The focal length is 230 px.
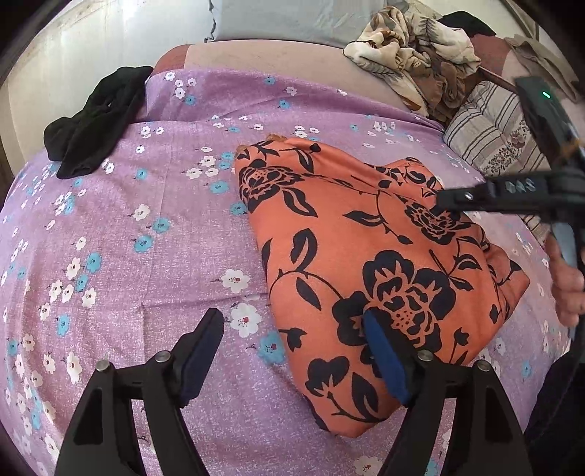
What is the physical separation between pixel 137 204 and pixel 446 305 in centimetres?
31.5

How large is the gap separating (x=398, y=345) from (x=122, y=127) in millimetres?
537

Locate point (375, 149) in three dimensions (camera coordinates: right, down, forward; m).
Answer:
(0.161, -0.196, 0.377)

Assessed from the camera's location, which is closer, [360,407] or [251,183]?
[360,407]

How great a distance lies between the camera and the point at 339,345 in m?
0.102

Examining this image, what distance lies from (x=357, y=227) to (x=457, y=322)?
0.298 ft

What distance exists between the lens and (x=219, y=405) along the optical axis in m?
0.113

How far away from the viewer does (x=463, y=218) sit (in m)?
0.169

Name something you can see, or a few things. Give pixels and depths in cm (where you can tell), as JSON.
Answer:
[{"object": "orange black-flowered cloth garment", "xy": [369, 278], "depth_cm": 12.3}, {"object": "black crumpled garment", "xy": [95, 117]}]

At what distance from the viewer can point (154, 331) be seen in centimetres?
13.7

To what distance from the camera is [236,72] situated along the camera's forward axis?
34.5cm

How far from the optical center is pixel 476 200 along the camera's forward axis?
0.486ft

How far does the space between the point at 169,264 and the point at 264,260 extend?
0.096m

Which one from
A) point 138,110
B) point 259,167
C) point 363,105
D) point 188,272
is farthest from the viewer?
point 363,105

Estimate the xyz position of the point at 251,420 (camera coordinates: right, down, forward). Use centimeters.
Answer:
(-2.5, 10.5, 10.9)

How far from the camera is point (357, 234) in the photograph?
0.138 meters

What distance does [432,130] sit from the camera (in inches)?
20.58
